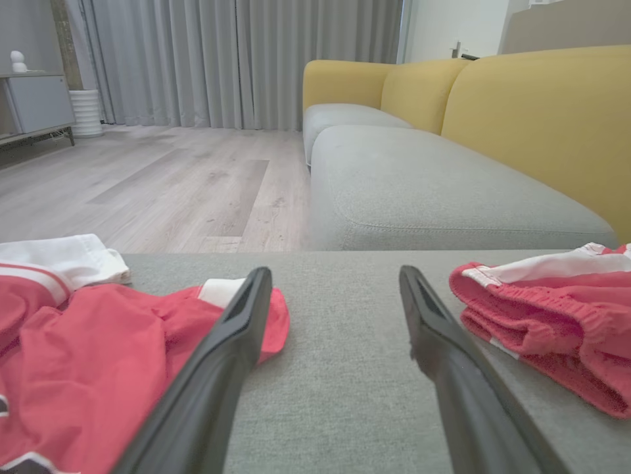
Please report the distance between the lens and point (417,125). I'd estimate 176.1 centimeters.
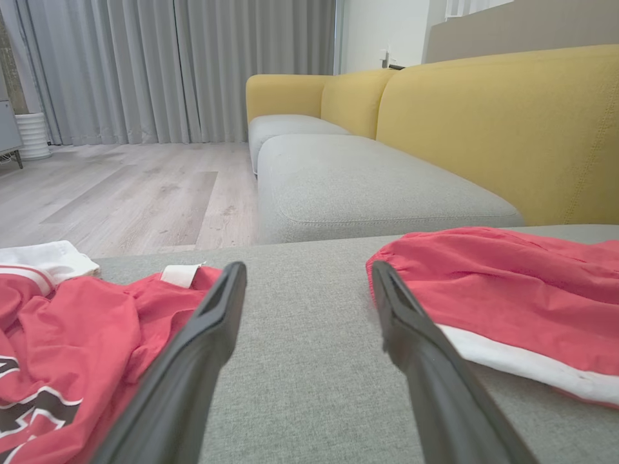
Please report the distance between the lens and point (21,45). I'd estimate 279.3 centimeters.
